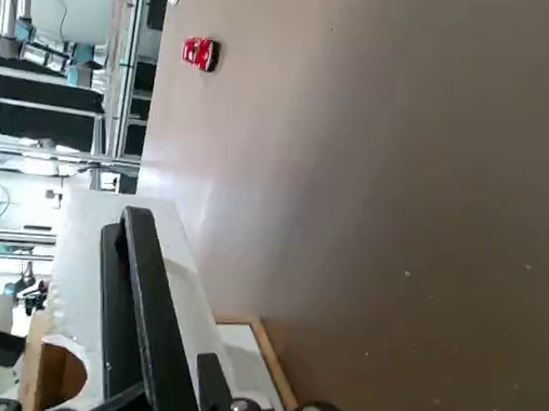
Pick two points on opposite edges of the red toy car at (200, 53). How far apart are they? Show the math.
Real size ≈ 4.1 cm
Opposite edges: (198, 66), (203, 38)
Size in pixels = sqrt((203 - 198)^2 + (66 - 38)^2) = 28 px
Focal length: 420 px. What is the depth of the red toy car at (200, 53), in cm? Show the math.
Depth = focal length * real size / size in pixels = 420 * 4.1 / 28 = 61.5 cm
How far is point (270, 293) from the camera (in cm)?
40.5
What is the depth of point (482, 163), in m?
0.200
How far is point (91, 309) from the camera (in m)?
0.200
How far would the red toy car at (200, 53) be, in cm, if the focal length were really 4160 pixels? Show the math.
Depth = focal length * real size / size in pixels = 4160 * 4.1 / 28 = 609.1 cm
